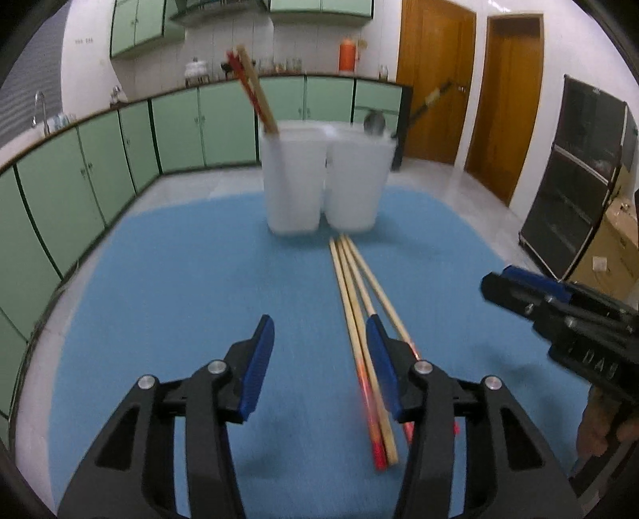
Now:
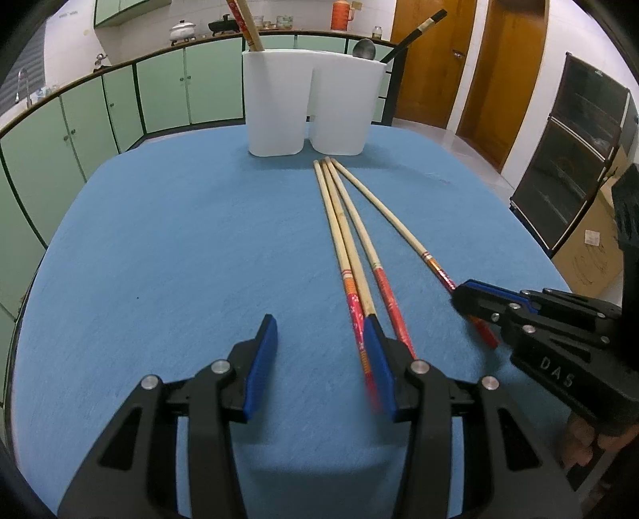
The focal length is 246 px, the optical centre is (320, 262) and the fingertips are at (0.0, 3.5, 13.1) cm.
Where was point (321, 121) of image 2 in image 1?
[335, 197]
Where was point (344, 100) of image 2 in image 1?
[356, 179]
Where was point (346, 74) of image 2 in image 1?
[357, 157]
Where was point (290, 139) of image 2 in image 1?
[306, 218]
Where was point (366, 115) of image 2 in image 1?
[376, 192]
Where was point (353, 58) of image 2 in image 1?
[363, 139]
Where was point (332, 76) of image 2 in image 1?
[344, 157]
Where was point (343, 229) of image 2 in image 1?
[357, 318]
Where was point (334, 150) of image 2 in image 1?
[348, 224]
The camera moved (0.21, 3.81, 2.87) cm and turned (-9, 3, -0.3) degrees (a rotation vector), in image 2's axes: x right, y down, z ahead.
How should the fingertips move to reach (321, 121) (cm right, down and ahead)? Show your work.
In image 1: (335, 197)
Lens distortion: too large to triangulate
Depth ≈ 24.0 cm
Right of the camera ≈ 0.1 cm
Down from the camera ≈ -15.6 cm
Offset = (right, down, depth) − fingertips = (0.1, -15.6, 24.0) − (0.0, 3.5, 13.1) = (0.1, -19.1, 10.9) cm
Is that point where the fingertips would close? no
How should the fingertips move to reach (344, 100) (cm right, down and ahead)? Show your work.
In image 1: (356, 179)
Lens distortion: too large to triangulate
Depth ≈ 21.8 cm
Right of the camera ≈ 2.5 cm
Down from the camera ≈ -17.1 cm
Offset = (right, down, depth) − fingertips = (2.5, -17.1, 21.8) − (0.0, 3.5, 13.1) = (2.5, -20.6, 8.7) cm
Is that point where the fingertips would close? no
